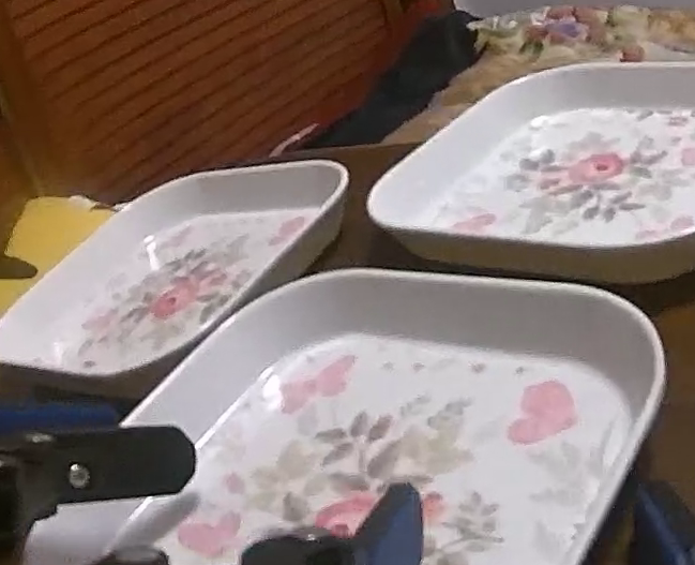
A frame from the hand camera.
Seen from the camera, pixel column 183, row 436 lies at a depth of 183 millimeters.
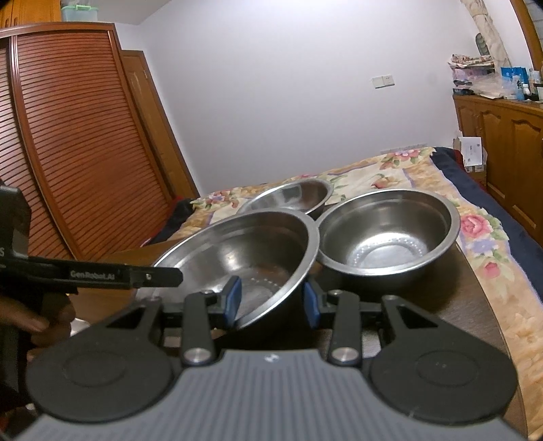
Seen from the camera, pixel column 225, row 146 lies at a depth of 2089 millimeters.
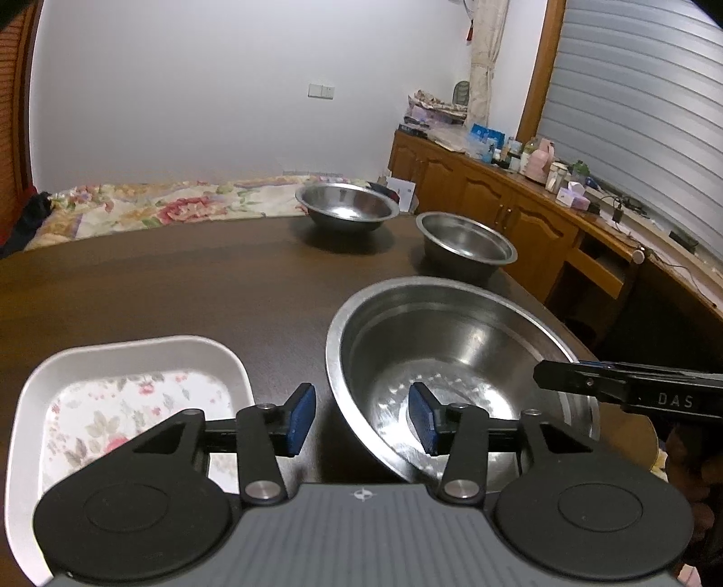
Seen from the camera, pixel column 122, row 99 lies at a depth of 1197 millimeters.
